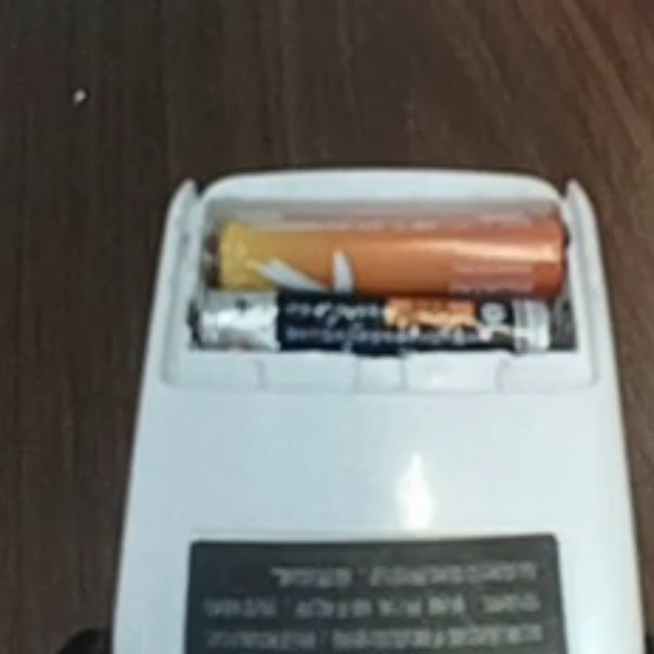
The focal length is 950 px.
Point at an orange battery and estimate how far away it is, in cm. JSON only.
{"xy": [477, 250], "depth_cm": 11.4}
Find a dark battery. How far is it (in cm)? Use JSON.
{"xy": [250, 321], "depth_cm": 11.1}
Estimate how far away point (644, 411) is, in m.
0.13
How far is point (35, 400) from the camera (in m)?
0.16
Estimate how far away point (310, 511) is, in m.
0.09
